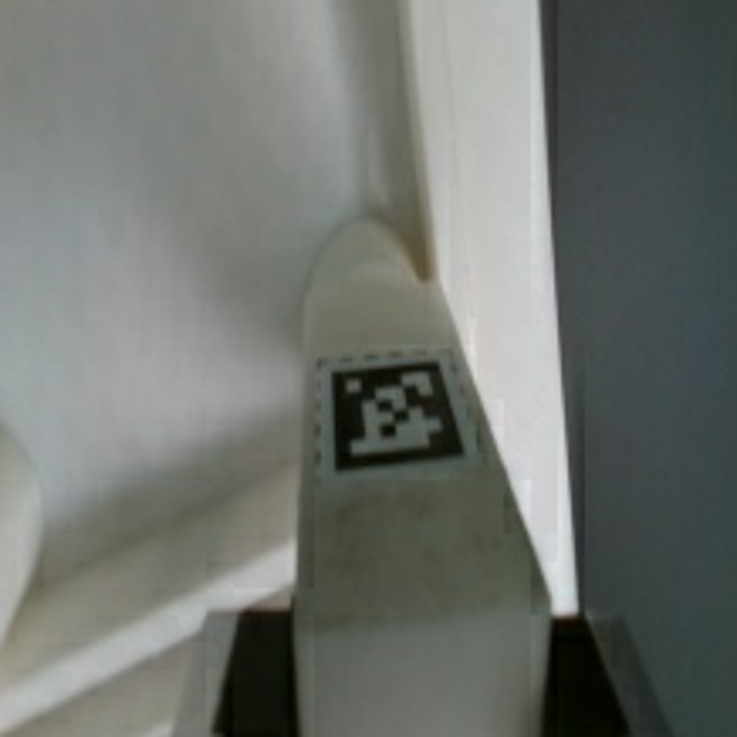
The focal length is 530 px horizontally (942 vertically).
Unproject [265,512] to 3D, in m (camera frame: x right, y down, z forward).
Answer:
(-0.029, 0.023, 0.153)

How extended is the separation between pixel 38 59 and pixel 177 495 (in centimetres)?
7.4

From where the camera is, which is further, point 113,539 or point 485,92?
point 113,539

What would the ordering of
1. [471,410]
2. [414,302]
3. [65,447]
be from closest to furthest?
[471,410]
[414,302]
[65,447]

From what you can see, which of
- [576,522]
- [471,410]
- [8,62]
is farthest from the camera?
[576,522]

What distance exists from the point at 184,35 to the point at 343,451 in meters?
0.087

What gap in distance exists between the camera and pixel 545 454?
13.8cm

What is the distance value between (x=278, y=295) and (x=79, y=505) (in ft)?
0.226

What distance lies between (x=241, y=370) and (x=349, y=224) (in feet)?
0.129

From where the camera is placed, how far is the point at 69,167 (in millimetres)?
139

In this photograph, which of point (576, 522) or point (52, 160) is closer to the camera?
point (52, 160)

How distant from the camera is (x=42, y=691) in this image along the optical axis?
0.471ft

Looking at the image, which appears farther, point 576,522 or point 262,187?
point 576,522

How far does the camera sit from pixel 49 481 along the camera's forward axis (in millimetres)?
156

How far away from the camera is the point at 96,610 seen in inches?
5.92

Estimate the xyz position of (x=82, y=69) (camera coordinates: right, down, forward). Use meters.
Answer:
(-0.071, -0.042, 0.134)

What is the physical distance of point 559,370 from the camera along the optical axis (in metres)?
0.134

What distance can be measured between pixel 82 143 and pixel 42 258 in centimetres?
2.2

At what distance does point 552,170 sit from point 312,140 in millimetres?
68

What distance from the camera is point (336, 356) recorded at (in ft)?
0.318

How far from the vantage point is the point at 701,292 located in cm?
16.4

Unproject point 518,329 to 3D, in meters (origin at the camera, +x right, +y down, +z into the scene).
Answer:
(0.037, -0.005, 0.130)

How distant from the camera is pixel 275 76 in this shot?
138 mm
